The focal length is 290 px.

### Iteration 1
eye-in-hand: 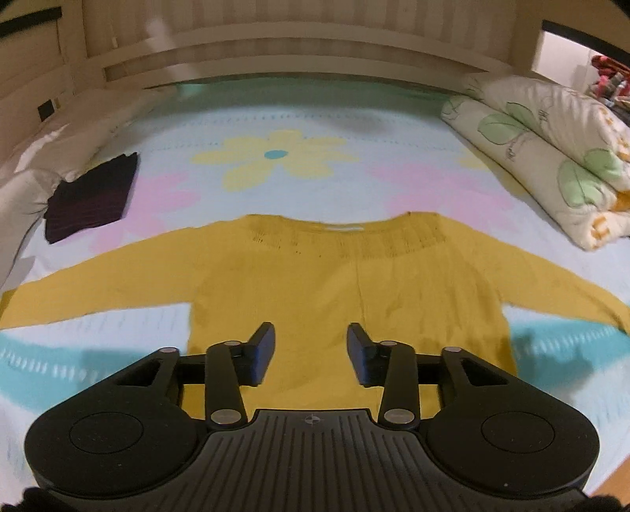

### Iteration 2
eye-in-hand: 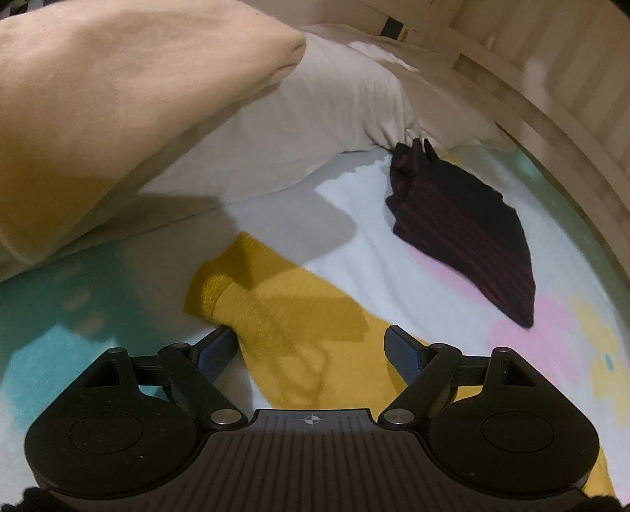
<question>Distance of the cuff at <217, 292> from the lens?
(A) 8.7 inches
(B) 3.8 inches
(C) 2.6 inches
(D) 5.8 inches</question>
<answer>D</answer>
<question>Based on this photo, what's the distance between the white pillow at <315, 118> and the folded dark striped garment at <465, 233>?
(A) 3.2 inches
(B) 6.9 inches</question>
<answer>B</answer>
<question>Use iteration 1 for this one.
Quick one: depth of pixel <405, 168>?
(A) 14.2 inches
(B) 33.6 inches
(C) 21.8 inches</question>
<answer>C</answer>
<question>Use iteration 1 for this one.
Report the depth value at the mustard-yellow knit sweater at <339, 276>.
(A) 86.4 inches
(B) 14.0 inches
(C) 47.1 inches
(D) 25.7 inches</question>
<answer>B</answer>
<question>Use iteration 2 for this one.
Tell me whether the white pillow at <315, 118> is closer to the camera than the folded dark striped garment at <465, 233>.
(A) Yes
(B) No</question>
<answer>A</answer>
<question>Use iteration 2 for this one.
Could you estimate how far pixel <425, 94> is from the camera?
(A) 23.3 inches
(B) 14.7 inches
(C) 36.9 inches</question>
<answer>B</answer>
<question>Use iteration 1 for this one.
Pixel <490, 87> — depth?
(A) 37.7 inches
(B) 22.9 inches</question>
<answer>B</answer>
